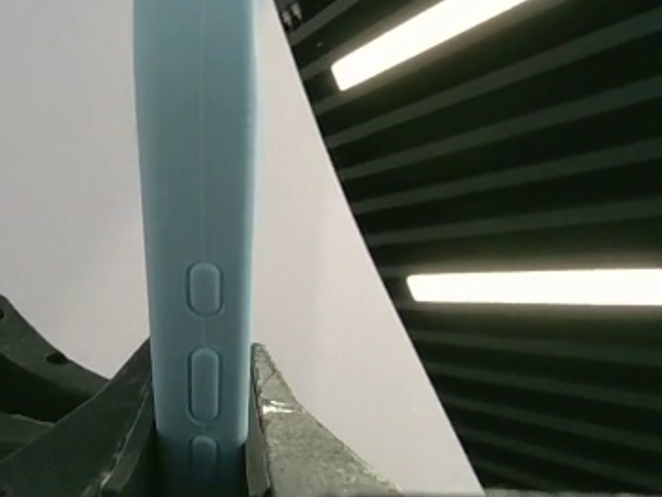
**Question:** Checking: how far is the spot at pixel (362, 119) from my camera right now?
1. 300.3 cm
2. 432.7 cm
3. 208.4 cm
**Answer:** 1

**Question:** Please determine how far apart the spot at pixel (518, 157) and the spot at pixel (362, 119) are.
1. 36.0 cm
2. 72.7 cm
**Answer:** 2

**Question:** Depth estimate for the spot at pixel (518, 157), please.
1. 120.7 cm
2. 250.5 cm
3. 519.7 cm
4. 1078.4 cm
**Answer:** 2

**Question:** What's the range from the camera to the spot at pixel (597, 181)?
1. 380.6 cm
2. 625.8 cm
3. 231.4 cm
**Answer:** 3

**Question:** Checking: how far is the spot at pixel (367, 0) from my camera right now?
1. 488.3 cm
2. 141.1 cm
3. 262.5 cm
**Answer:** 3

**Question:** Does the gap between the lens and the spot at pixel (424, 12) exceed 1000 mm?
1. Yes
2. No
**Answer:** 1

